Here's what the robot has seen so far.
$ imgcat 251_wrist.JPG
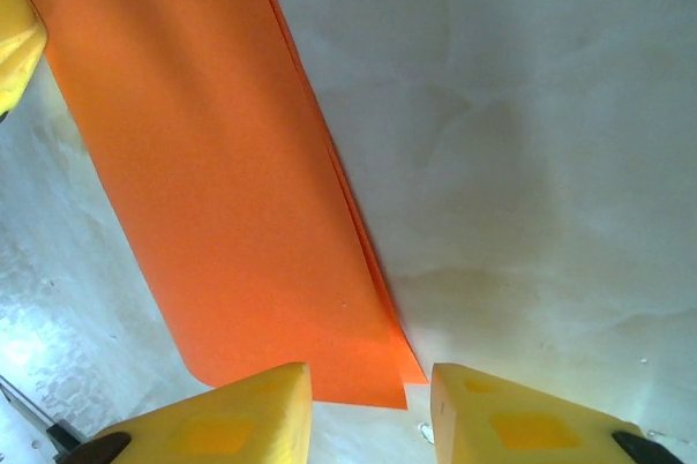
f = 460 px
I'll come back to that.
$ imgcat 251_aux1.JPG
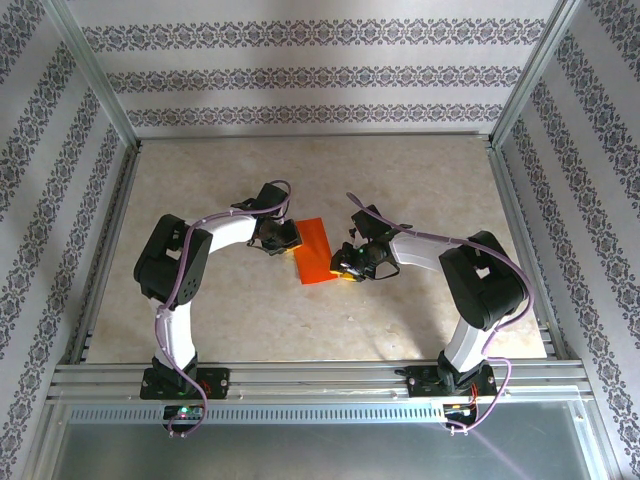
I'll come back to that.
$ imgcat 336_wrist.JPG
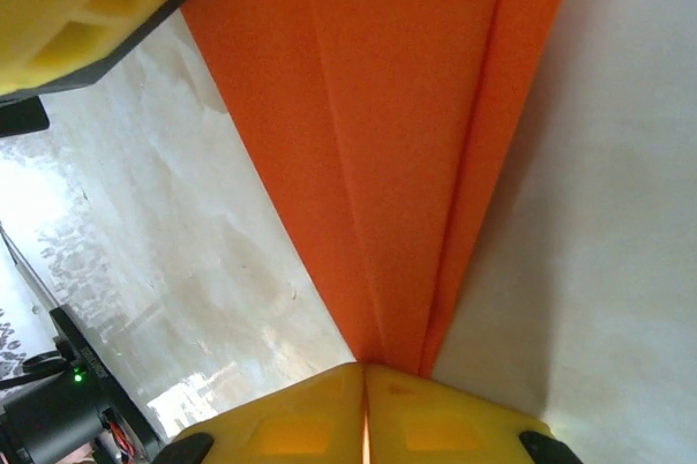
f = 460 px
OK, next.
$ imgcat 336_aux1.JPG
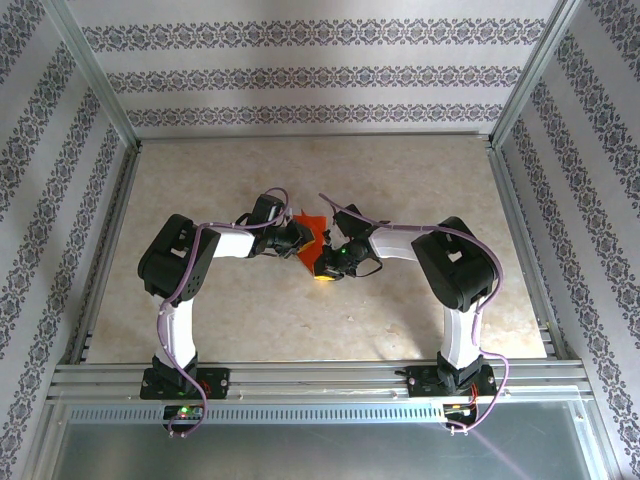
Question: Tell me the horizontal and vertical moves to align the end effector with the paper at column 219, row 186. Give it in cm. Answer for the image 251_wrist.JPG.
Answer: 4 centimeters left, 3 centimeters up

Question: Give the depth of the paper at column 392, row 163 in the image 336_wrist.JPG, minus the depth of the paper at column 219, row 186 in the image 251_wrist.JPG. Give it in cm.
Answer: -5 centimeters

